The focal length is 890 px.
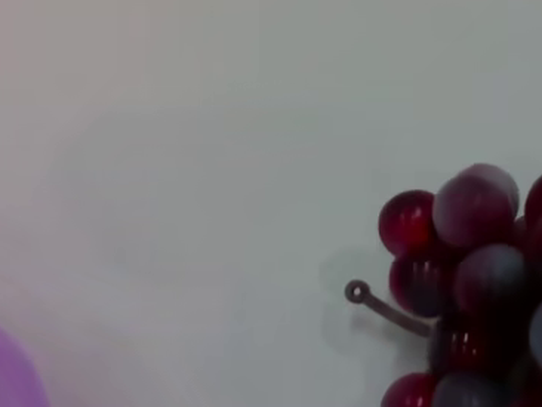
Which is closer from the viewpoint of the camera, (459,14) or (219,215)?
(219,215)

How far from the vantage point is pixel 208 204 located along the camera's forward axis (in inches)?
11.30

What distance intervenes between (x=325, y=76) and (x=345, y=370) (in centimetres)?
11.7

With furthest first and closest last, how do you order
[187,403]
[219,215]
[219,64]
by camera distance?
1. [219,64]
2. [219,215]
3. [187,403]

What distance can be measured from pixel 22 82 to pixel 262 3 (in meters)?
0.092

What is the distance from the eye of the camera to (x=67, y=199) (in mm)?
296

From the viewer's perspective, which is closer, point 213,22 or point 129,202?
point 129,202

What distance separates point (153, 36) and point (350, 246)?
123 millimetres

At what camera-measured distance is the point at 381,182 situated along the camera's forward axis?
0.284 m

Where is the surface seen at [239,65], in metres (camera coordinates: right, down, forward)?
(-0.011, -0.049, 0.326)

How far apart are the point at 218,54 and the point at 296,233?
8.8 cm

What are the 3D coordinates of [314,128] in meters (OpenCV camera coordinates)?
(0.015, -0.025, 0.302)

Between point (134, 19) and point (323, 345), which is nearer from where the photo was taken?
point (323, 345)

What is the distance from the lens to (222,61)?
1.075 ft

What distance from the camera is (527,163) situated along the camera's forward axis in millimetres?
282

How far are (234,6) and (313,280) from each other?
130 millimetres

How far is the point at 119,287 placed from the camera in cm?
27.1

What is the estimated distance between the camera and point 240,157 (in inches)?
11.74

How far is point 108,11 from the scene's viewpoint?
13.85 inches

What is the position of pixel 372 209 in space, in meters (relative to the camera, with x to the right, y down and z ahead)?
(0.032, 0.002, 0.278)

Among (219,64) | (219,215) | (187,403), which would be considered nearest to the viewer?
(187,403)

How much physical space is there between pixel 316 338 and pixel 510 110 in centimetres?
10.7

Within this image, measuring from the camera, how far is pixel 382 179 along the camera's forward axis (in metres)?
0.285
